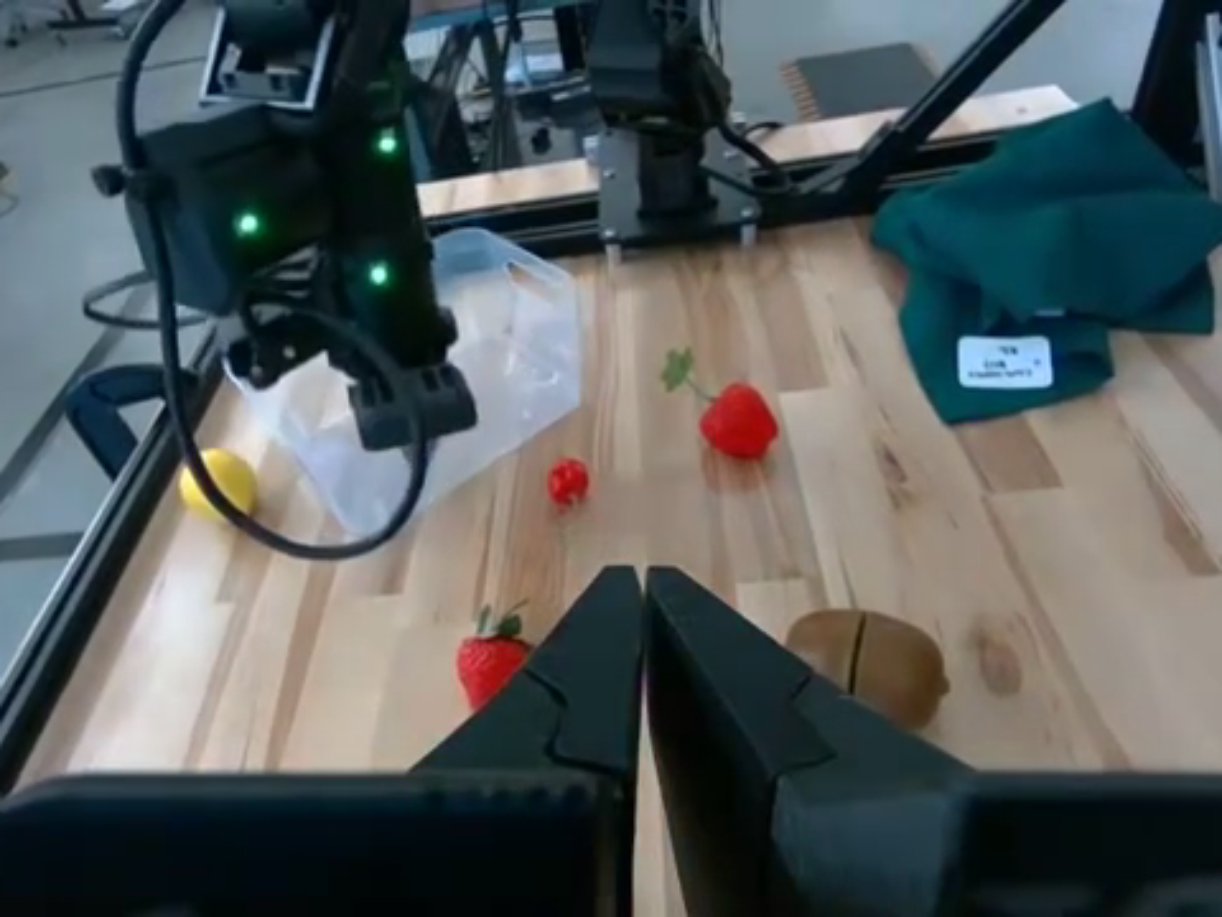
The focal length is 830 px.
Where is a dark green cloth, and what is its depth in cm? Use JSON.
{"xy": [1050, 245], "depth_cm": 50.1}
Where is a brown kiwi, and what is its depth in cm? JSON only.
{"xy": [864, 648], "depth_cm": 33.7}
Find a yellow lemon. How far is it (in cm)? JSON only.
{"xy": [243, 472], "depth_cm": 51.9}
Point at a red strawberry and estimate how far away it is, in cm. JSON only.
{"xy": [739, 421], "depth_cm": 47.2}
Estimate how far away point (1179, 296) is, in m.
0.51
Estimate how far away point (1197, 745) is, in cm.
32.8
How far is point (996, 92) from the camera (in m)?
0.77
